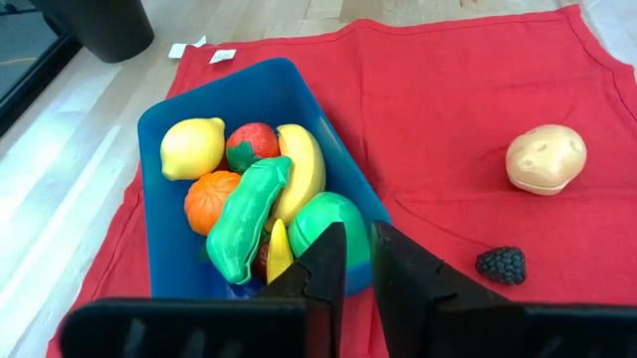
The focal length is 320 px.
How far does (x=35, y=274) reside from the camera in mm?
260

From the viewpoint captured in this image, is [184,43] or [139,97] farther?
[184,43]

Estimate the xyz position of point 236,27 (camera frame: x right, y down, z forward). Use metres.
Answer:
(-0.114, -0.208, 0.430)

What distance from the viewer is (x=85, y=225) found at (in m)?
0.281

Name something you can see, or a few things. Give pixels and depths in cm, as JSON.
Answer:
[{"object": "lemon", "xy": [192, 147], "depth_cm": 23.4}, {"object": "strawberry", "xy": [252, 146], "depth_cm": 24.3}, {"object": "banana", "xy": [302, 171], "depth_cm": 23.1}]

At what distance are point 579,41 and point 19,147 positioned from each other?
1.972 ft

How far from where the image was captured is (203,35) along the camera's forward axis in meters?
0.432

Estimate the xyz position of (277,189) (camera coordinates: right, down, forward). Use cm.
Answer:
(-2.9, 0.4, 21.5)

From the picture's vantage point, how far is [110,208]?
288 millimetres

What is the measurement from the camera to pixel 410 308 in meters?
0.062

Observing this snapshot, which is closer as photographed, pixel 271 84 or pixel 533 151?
pixel 533 151

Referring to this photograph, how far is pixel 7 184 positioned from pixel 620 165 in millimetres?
548

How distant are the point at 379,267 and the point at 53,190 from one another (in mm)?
363

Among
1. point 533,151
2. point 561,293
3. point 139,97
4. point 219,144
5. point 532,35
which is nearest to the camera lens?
point 561,293

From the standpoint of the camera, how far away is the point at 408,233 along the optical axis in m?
0.226

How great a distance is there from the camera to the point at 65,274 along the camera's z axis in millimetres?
256

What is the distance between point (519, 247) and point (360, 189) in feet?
0.375

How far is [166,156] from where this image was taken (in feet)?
0.760
